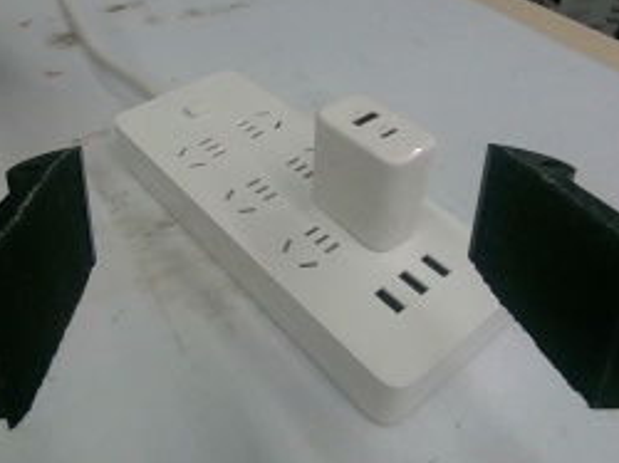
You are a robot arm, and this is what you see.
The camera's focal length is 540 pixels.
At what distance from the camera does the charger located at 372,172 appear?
0.207 metres
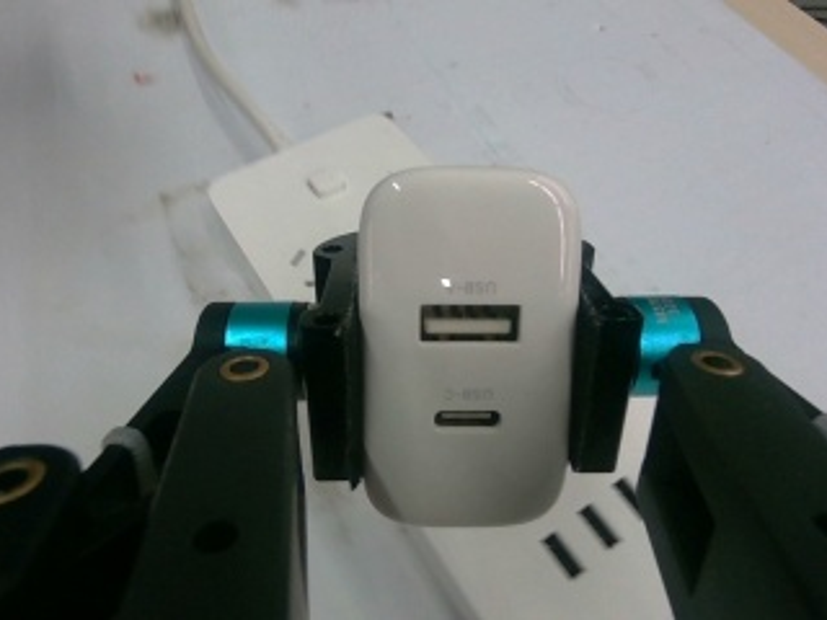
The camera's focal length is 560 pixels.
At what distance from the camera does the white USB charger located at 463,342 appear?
0.082 metres
